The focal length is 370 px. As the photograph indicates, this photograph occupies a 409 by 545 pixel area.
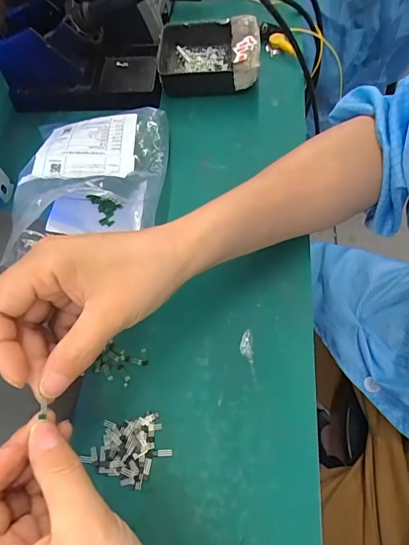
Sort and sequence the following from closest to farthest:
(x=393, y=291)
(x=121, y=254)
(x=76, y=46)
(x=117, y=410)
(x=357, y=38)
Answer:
1. (x=121, y=254)
2. (x=117, y=410)
3. (x=76, y=46)
4. (x=393, y=291)
5. (x=357, y=38)

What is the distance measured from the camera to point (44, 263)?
0.183m

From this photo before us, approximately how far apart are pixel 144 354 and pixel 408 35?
2.474 ft

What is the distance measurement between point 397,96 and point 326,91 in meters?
0.542

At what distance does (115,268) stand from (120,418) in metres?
0.121

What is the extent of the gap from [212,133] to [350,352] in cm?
31.2

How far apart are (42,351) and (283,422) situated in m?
0.159

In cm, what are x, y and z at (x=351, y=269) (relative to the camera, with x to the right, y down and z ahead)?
(20.9, -0.4, 52.9)

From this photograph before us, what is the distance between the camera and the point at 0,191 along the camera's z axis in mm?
332

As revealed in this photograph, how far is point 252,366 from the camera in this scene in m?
0.265

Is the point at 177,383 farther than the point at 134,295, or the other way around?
the point at 177,383

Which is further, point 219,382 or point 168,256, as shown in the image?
point 219,382

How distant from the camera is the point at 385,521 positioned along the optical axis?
1.330ft

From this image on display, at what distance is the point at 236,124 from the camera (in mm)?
358

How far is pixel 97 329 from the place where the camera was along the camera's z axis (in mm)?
190

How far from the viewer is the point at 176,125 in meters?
0.355

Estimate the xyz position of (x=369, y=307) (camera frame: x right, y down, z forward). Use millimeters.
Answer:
(215, 46, 485)

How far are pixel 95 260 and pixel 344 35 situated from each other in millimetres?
728

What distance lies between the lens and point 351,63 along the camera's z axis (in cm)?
71.0

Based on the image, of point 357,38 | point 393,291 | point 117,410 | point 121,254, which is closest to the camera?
point 121,254

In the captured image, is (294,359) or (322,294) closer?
(294,359)

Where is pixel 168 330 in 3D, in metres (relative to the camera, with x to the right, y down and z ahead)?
(-0.027, 0.044, 0.281)

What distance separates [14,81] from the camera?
36.2cm
